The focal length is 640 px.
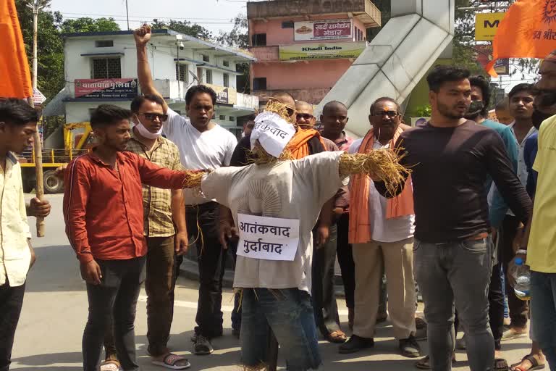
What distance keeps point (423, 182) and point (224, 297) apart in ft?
12.0

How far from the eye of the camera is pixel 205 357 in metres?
5.25

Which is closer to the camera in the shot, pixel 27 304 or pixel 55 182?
pixel 27 304

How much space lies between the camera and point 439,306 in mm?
3941

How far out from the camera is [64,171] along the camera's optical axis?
4223 mm

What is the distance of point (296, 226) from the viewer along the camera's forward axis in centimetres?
367

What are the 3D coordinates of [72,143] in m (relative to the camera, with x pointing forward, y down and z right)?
(29.94, -1.99, -9.66)

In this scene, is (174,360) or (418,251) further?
(174,360)

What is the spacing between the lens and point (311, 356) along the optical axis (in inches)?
144

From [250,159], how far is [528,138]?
6.47ft

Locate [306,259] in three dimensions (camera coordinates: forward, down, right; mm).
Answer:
(3783, 440, 169)

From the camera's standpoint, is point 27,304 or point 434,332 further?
point 27,304

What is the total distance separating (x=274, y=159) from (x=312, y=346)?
1.10 m

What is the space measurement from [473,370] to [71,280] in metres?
5.79

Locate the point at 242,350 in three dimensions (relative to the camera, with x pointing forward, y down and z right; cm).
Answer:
(382, 98, -21)

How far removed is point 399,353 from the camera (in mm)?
5223

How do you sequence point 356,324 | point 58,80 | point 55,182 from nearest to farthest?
point 356,324 → point 55,182 → point 58,80

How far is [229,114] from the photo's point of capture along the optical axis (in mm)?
46281

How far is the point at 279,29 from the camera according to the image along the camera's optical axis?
46031mm

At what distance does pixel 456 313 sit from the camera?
5199 mm

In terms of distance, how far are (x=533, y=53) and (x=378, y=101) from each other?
9.73 ft

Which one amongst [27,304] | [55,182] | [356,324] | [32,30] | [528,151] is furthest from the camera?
[32,30]

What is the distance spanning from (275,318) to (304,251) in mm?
425
